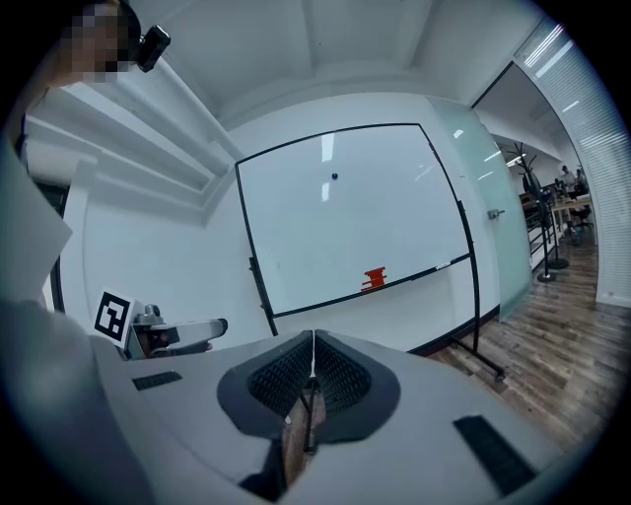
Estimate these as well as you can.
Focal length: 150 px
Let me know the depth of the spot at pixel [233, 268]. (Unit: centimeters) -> 107.5
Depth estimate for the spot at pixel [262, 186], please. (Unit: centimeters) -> 72.8
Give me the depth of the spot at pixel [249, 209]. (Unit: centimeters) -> 73.1
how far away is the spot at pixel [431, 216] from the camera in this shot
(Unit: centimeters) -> 67.0
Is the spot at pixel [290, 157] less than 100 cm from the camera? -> yes
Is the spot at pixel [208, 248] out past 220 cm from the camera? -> no
